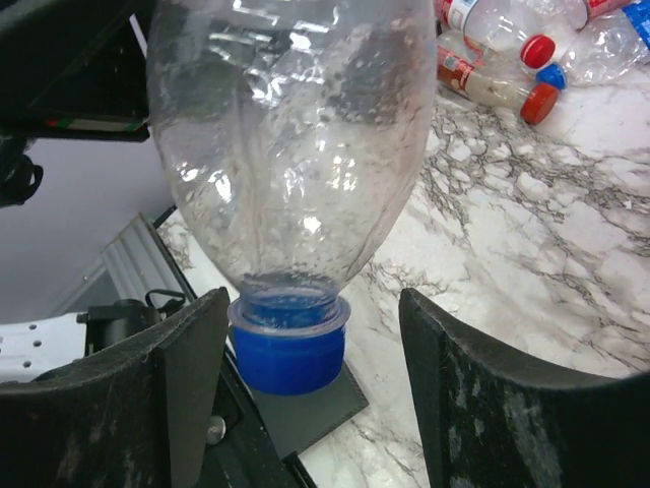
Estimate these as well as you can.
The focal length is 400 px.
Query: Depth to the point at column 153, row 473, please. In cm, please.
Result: 8.7
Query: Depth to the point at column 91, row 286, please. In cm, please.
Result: 63.7
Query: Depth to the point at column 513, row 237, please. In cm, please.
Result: 40.0
